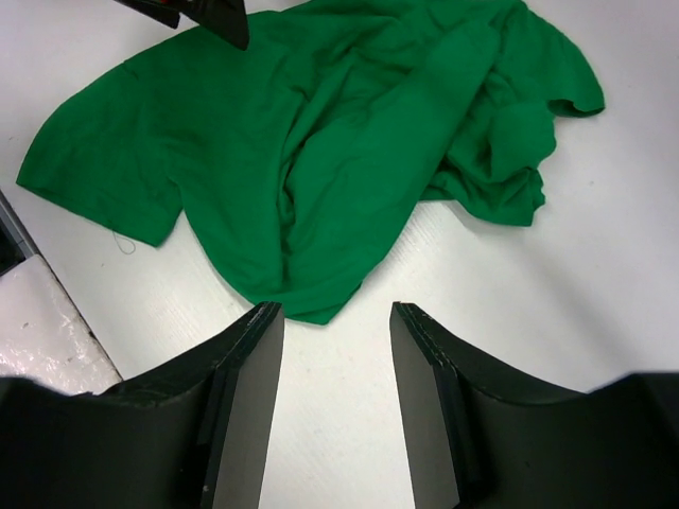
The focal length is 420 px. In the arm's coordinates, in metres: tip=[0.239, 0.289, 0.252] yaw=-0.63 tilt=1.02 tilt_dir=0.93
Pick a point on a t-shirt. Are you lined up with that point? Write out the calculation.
T-shirt: pixel (298, 147)
Where the gripper would land if lowered straight down: (334, 318)
Offset right in the image ≈ -0.034 m
Offset up in the image ≈ 0.158 m
Image right, in the arm's axes = (cos(yaw), sin(yaw)) = (cos(-0.63), sin(-0.63)) = (0.808, -0.589)
Image up, in the arm's axes = (-sin(yaw), cos(yaw)) = (0.589, 0.808)
Move = offset right × image right + offset up × image up = -0.034 × (0.808, -0.589) + 0.158 × (0.589, 0.808) = (0.066, 0.148) m
Goal = tip + move = (0.239, 0.289) + (0.066, 0.148) = (0.305, 0.437) m
Distance to move = √(0.066² + 0.148²) = 0.162 m
Lined up (within 0.02 m)? 0.162 ≥ 0.02, so no
